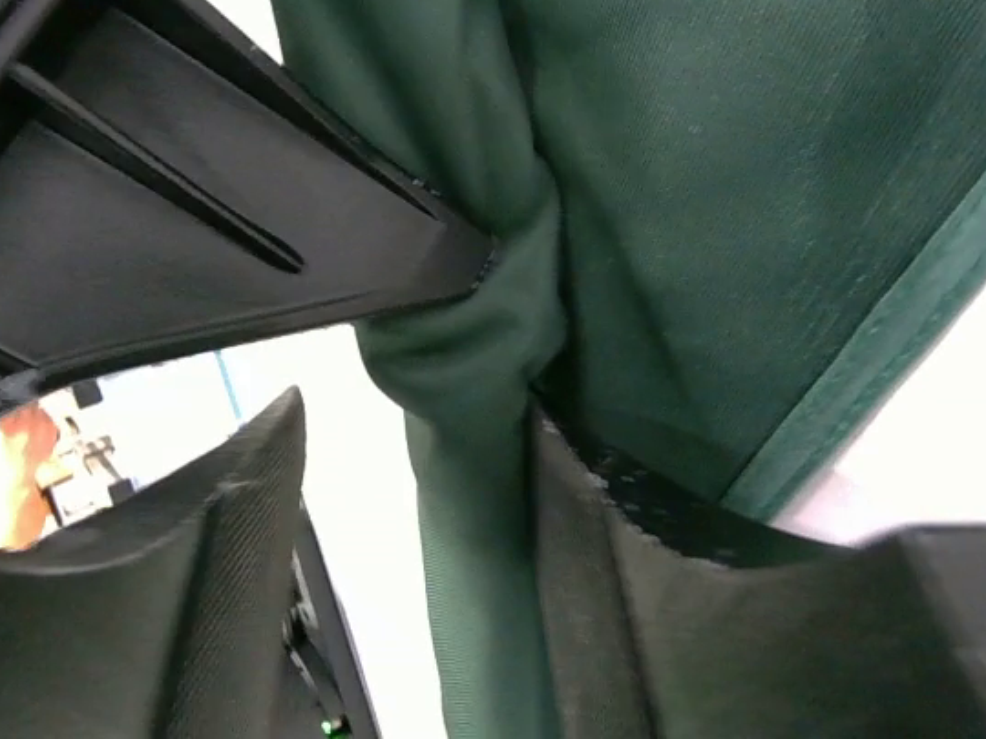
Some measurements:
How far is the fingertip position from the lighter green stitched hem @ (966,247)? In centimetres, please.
9.8
